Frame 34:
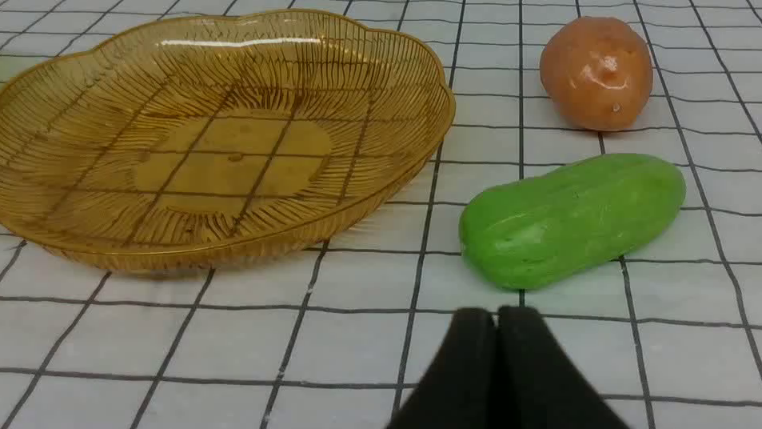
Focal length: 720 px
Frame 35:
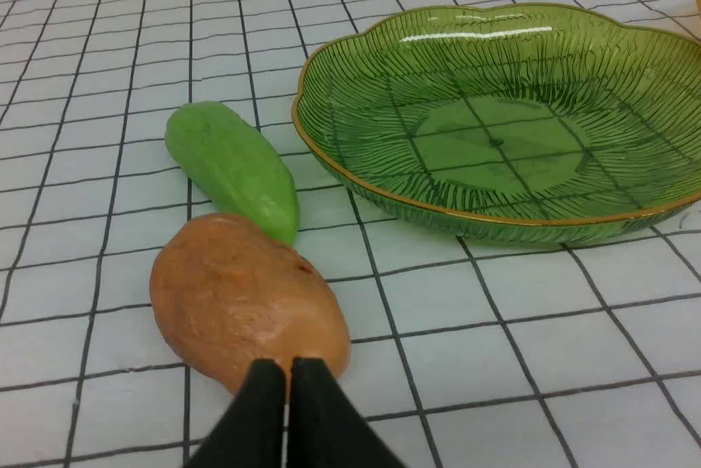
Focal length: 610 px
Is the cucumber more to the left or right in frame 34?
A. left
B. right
B
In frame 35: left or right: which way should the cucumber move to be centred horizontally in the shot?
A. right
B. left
A
